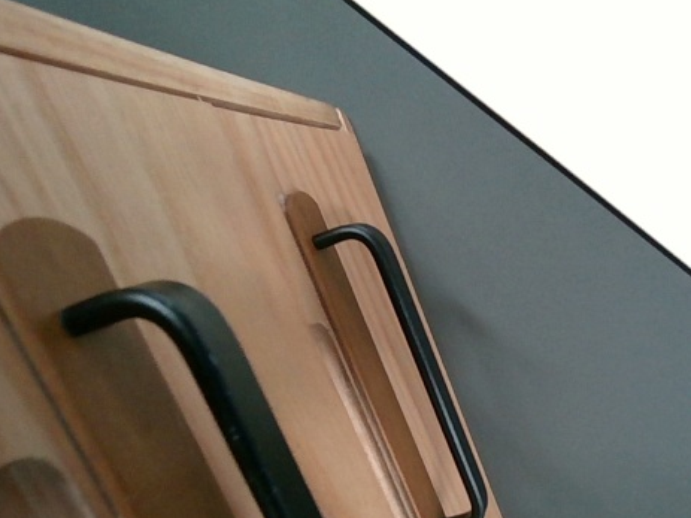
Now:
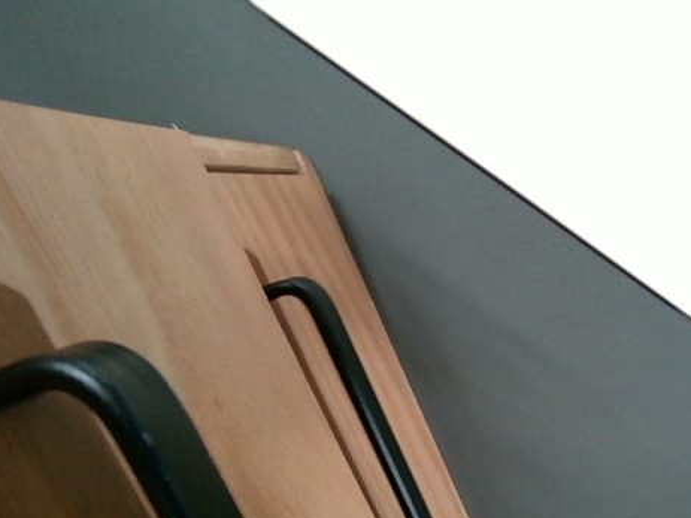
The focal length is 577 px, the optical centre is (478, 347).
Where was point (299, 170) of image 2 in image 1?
[340, 128]
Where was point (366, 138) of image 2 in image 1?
[406, 99]
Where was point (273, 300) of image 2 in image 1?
[327, 248]
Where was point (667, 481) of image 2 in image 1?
[676, 439]
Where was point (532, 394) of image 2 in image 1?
[553, 354]
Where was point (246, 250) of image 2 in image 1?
[303, 198]
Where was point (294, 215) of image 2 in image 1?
[340, 169]
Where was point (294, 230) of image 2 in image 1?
[341, 183]
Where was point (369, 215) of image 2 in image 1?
[404, 175]
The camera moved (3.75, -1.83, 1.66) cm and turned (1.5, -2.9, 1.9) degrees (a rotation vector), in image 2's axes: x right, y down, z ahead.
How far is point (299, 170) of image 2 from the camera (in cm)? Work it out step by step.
Match in image 1: (340, 128)
Lens distortion: small
Without the rotation = (340, 128) rotated by (-1.5, 2.9, -1.9) degrees = (365, 152)
Shift in x = 365 - 299 = 66 px
Pixels from centre = 365 - 478 = -113 px
Depth = (focal length * move right - pixels from centre * move ahead) / shift = (577 * 3.75 - (-113) * 1.66) / 66 = (2163.75 - (-187.58)) / 66 = 2351.33 / 66 = 35.6 cm
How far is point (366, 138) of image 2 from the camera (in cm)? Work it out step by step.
Match in image 1: (406, 99)
Lens distortion: small
Without the rotation = (406, 99) rotated by (-1.5, 2.9, -1.9) degrees = (428, 120)
Shift in x = 428 - 366 = 62 px
Pixels from centre = 428 - 478 = -50 px
Depth = (focal length * move right - pixels from centre * move ahead) / shift = (577 * 3.75 - (-50) * 1.66) / 62 = (2163.75 - (-83)) / 62 = 2246.75 / 62 = 36.2 cm
